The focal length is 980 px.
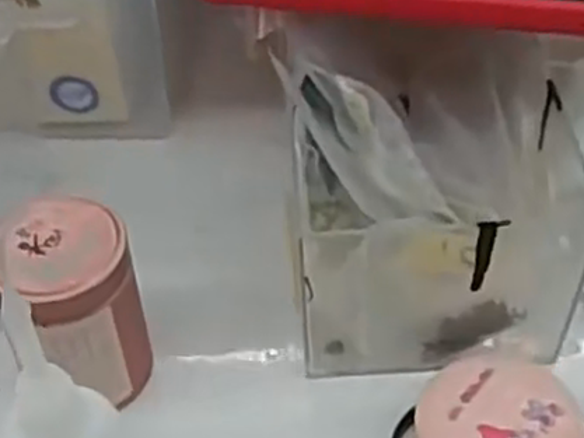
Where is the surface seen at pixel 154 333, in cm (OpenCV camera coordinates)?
(-5.0, 4.1, 34.8)

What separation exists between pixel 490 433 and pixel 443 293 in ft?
0.18

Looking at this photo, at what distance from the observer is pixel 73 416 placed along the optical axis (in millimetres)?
246

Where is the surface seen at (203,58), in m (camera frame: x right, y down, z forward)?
(-0.041, -0.075, 0.453)

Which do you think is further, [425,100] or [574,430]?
[425,100]

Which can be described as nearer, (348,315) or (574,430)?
(574,430)

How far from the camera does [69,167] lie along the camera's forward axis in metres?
0.40

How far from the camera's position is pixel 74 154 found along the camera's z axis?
39.9 centimetres

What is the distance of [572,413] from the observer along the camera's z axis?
297 millimetres

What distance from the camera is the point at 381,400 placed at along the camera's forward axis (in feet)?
1.07

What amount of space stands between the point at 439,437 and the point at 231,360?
0.08m

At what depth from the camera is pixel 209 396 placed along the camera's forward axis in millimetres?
330

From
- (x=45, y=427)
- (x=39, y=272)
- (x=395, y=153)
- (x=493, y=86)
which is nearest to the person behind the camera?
(x=45, y=427)

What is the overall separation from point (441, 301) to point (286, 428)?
0.07 meters

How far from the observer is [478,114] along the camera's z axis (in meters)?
0.38

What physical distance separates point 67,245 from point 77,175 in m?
0.11

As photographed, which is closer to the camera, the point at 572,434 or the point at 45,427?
the point at 45,427

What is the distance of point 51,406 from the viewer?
243 millimetres

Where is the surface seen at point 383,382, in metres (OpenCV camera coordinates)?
(0.031, 0.056, 0.333)

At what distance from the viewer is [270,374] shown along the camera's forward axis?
13.33 inches

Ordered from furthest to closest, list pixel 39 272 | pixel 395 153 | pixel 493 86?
pixel 493 86 → pixel 395 153 → pixel 39 272
